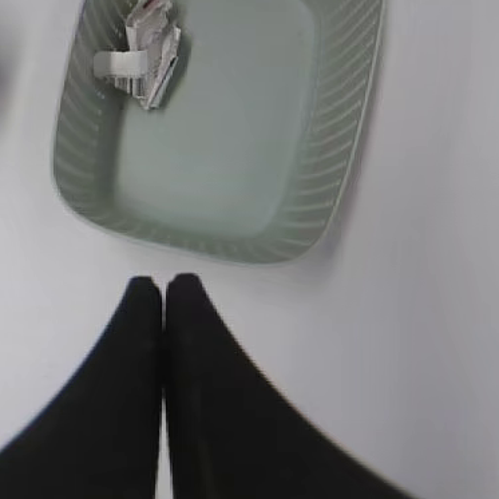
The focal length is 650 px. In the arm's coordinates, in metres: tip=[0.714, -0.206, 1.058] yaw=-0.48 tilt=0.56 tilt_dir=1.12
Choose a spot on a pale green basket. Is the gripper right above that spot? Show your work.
Pale green basket: pixel (233, 173)
Where the gripper would land: (165, 296)
Offset right in the image ≈ 0.041 m
Offset up in the image ≈ 0.074 m
Image right, in the arm's axes = (cos(yaw), sin(yaw)) = (cos(-0.48), sin(-0.48)) = (0.887, -0.462)
Image up, in the arm's axes = (-sin(yaw), cos(yaw)) = (0.462, 0.887)
Move = offset right × image right + offset up × image up = 0.041 × (0.887, -0.462) + 0.074 × (0.462, 0.887) = (0.071, 0.047) m
New position = tip + move = (0.714, -0.206) + (0.071, 0.047) = (0.785, -0.159) m
Distance to move = √(0.071² + 0.047²) = 0.085 m
Lined up (within 0.02 m)? 0.085 ≥ 0.02, so no
